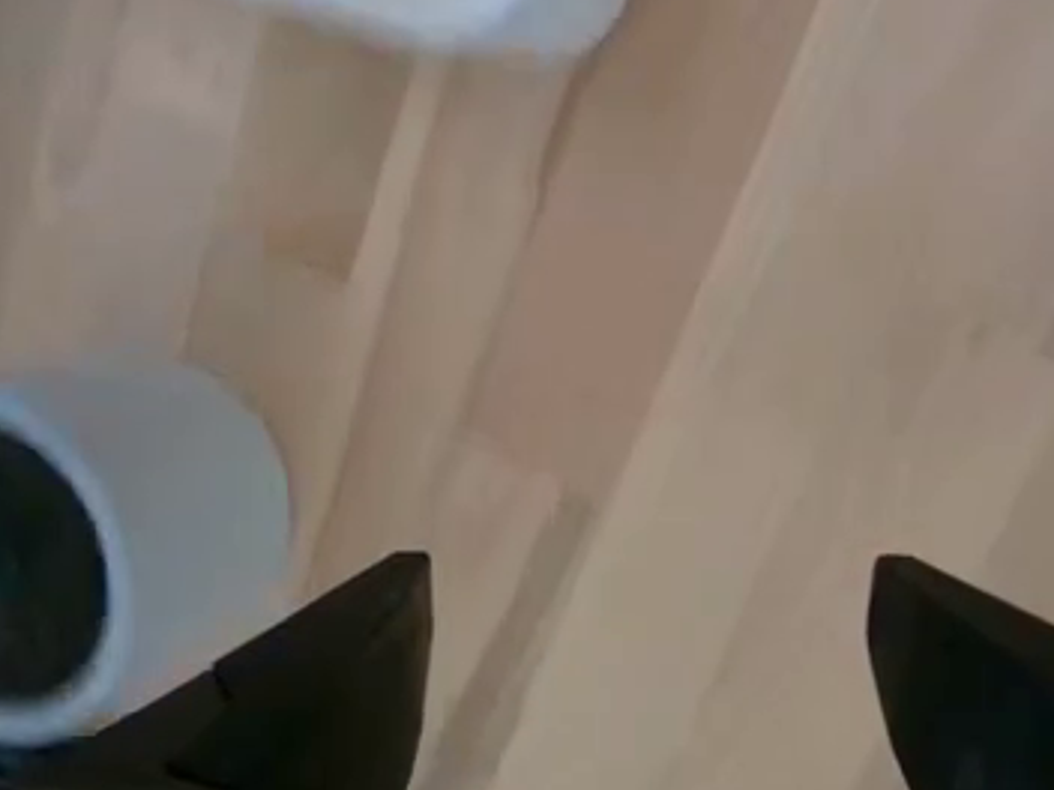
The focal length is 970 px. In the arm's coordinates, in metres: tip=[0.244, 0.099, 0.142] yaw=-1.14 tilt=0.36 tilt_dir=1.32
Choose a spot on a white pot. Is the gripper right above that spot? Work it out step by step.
White pot: at (73, 546)
Going straight down, the gripper lands at: (763, 445)
Gap right in the picture ≈ -0.162 m
Gap up in the picture ≈ -0.022 m
Picture right, in the arm's axes = (cos(yaw), sin(yaw)) = (cos(-1.14), sin(-1.14)) = (0.418, -0.909)
Picture up, in the arm's axes = (-sin(yaw), cos(yaw)) = (0.909, 0.418)
Move = gap right × picture right + gap up × picture up = -0.162 × (0.418, -0.909) + (-0.022) × (0.909, 0.418) = (-0.088, 0.138) m
Goal = tip + move = (0.244, 0.099) + (-0.088, 0.138) = (0.156, 0.237) m
Length of the move = √((-0.088)² + 0.138²) = 0.164 m
Lined up (within 0.02 m)? 0.164 ≥ 0.02, so no
